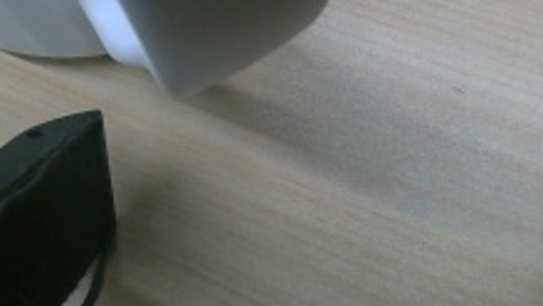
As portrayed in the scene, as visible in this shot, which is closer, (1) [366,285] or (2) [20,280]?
(2) [20,280]

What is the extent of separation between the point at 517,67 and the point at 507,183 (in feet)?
0.086

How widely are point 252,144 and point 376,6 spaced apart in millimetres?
42

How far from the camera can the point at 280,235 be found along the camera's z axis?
0.100m

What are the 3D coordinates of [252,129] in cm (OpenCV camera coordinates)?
(-0.3, -0.5, 10.8)

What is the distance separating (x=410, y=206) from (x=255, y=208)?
0.029 metres

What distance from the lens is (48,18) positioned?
9.6 cm

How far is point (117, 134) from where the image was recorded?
4.35 inches

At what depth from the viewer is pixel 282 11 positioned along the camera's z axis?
0.051 m

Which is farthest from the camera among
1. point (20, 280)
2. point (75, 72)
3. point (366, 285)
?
point (75, 72)

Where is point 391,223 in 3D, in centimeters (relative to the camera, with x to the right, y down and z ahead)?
(2.2, 1.3, 9.9)

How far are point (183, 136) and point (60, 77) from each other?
0.031m

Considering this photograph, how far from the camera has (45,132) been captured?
0.258ft

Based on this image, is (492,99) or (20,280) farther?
(492,99)

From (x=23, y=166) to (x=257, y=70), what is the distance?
0.055 metres

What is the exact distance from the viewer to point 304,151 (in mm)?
106

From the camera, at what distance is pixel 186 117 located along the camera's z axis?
110mm

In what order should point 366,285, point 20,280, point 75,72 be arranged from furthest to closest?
point 75,72
point 366,285
point 20,280

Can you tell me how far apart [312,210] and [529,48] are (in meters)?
0.059

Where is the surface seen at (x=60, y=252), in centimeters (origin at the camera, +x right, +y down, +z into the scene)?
(-2.7, 1.3, 7.4)

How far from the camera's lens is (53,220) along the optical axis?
72mm

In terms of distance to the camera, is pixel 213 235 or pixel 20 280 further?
pixel 213 235

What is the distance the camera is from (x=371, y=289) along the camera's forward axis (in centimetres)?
9.5
